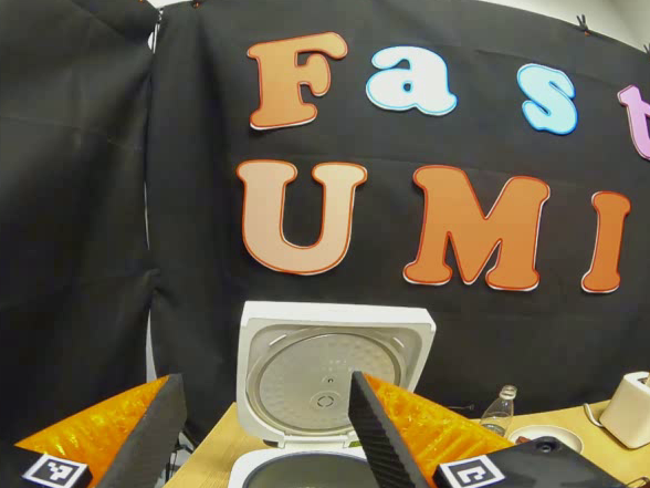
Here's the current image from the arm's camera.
Prompt: Work out how far the point at x=220, y=245 is from the point at x=378, y=255. Report lengths in centimeters. Use a full sentence.
Response: distance from the point at x=220, y=245 to the point at x=378, y=255 is roughly 42.6 centimeters

Prompt: Taking depth into account, what's the distance between the point at x=93, y=17 and the point at x=179, y=174 (centimeters)? Use a full sentence.
Response: A straight line from the point at x=93, y=17 to the point at x=179, y=174 would be 57.2 centimeters long.

Prompt: The point at x=217, y=231 — depth (centimeters)? Use a full sentence.
Response: The distance between the lens and the point at x=217, y=231 is 93.3 centimeters.

Prompt: How far back from the point at x=281, y=383 is the point at x=93, y=17 along the optical axis (centimeters)? Use a full sentence.
Response: The point at x=93, y=17 is more remote from the camera than the point at x=281, y=383 by 16.9 centimeters.

Prompt: distance camera the point at x=179, y=174
Report lengths in centimeters. Use a full sentence.
Response: The z-distance from the camera to the point at x=179, y=174 is 90.2 centimeters.

Prompt: What's the distance from my viewpoint to the point at x=220, y=245 (centimeters)? Use a full sentence.
Response: The estimated depth of the point at x=220, y=245 from the camera is 93.7 centimeters.

